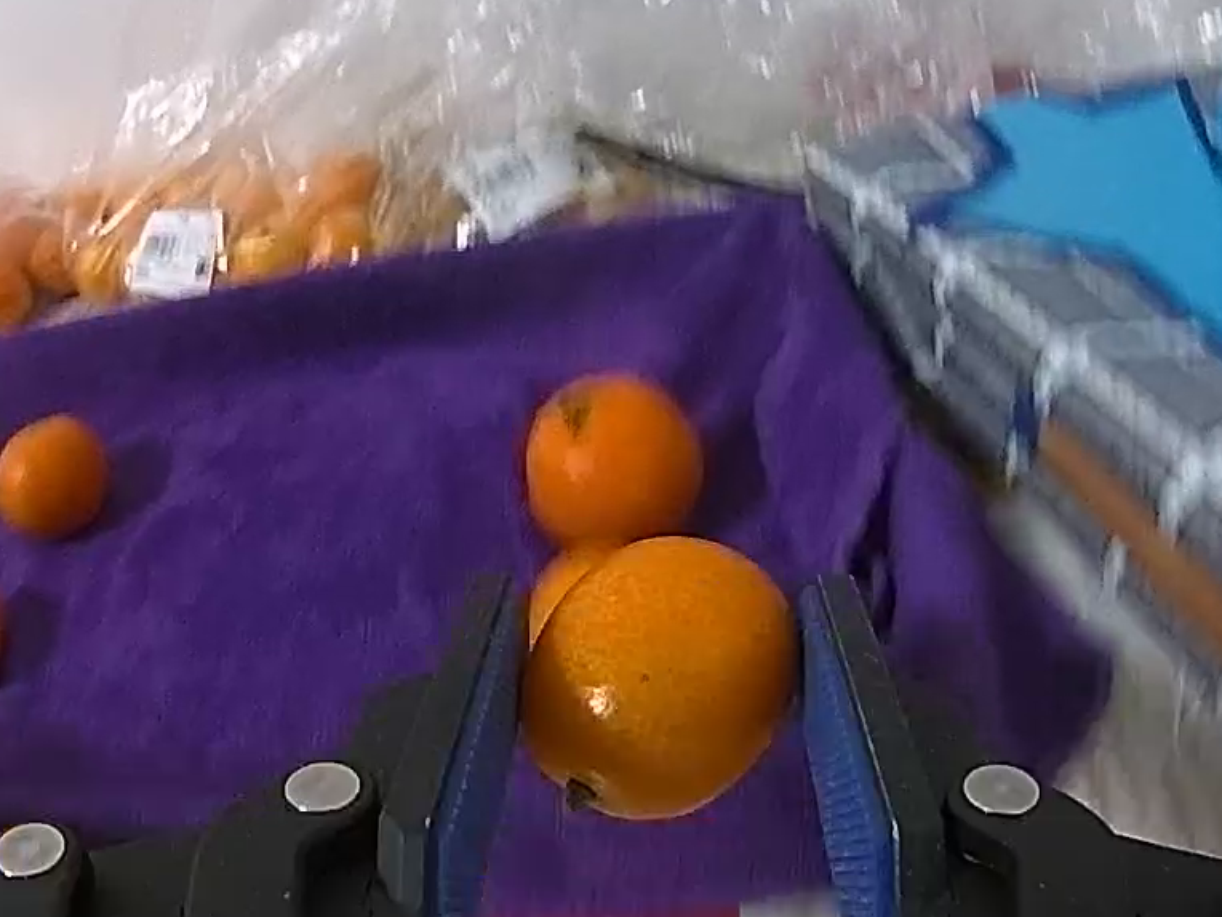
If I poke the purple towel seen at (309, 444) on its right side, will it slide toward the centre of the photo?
No
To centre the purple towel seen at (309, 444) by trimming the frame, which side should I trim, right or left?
Right
